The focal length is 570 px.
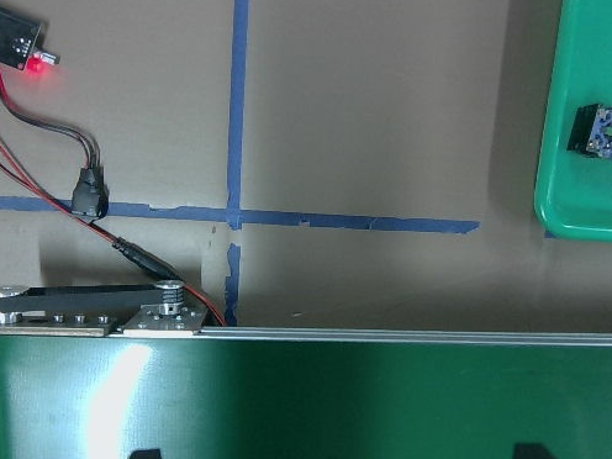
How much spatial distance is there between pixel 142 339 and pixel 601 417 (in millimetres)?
306

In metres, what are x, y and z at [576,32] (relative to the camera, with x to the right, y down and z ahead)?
(0.196, -0.142, 0.426)

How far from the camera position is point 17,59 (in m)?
0.390

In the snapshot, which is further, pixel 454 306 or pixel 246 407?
pixel 454 306

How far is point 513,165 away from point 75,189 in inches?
12.69

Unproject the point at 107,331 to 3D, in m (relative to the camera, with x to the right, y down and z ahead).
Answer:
(-0.126, 0.065, 0.359)

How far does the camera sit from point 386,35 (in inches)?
16.52

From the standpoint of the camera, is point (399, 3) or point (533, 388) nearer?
point (533, 388)

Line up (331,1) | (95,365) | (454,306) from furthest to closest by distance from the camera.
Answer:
1. (454,306)
2. (331,1)
3. (95,365)

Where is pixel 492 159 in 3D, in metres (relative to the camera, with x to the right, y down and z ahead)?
(0.140, -0.052, 0.435)

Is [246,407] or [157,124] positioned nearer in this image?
[246,407]

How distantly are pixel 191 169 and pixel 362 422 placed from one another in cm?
21.5

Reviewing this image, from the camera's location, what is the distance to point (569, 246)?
1.468ft

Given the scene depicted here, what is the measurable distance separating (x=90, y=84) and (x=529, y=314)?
14.67 inches

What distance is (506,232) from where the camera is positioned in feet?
1.452

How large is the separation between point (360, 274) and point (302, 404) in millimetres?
115

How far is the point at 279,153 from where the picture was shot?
1.392ft

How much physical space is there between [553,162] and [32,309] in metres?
0.368

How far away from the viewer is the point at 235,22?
0.411m

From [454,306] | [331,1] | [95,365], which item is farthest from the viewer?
[454,306]

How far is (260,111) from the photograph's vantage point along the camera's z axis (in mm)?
420

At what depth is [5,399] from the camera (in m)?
0.358

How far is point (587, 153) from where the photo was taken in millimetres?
424
